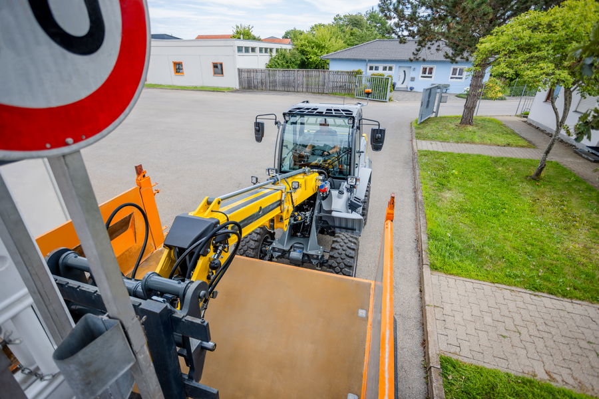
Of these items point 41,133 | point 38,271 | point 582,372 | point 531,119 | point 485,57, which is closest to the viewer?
point 41,133

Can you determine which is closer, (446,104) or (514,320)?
(514,320)

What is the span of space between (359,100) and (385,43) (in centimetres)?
1492

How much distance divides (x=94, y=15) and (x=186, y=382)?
1.67 m

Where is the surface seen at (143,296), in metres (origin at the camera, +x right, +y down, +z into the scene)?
(-0.85, 0.53, 1.65)

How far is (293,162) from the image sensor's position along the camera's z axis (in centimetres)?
511

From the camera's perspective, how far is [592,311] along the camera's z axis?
14.1 feet

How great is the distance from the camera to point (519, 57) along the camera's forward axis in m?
7.79

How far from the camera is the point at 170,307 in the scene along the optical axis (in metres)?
1.46

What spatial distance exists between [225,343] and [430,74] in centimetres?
3402

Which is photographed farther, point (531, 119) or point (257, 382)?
point (531, 119)

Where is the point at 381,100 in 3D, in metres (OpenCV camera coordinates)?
(6.33, -7.61, 23.31)

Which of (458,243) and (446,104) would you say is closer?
(458,243)

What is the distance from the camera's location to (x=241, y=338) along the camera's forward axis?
258cm

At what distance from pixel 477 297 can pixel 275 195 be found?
3.48 meters

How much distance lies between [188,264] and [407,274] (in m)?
3.99

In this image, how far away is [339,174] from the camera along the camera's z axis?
202 inches

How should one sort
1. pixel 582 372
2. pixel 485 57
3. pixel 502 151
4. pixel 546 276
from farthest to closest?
1. pixel 502 151
2. pixel 485 57
3. pixel 546 276
4. pixel 582 372

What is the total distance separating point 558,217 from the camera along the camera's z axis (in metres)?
6.67

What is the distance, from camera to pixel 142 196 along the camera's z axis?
3.94m

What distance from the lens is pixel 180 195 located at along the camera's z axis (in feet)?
25.5

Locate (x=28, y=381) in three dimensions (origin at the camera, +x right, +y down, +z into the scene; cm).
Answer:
(-121, 82, 136)

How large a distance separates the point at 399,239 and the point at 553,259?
2577mm
